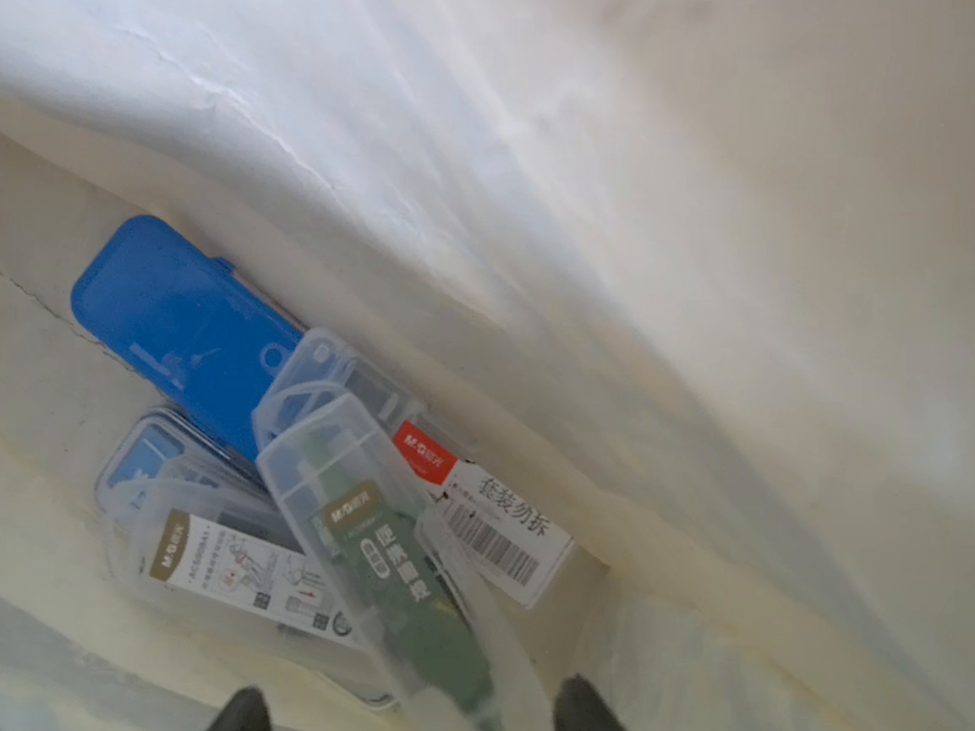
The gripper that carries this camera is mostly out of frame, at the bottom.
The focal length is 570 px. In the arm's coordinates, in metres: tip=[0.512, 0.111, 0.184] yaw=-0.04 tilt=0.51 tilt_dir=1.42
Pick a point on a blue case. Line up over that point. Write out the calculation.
Blue case: at (161, 301)
Where the gripper would land: (397, 575)
Offset right in the image ≈ -0.091 m
Offset up in the image ≈ 0.087 m
Image right, in the arm's axes = (cos(yaw), sin(yaw)) = (cos(-0.04), sin(-0.04)) = (0.999, -0.040)
Image up, in the arm's axes = (-sin(yaw), cos(yaw)) = (0.040, 0.999)
Move = offset right × image right + offset up × image up = -0.091 × (0.999, -0.040) + 0.087 × (0.040, 0.999) = (-0.087, 0.091) m
Goal = tip + move = (0.512, 0.111) + (-0.087, 0.091) = (0.425, 0.202) m
Distance to move = √((-0.087)² + 0.091²) = 0.126 m
Already lined up (within 0.02 m)? 0.126 ≥ 0.02, so no
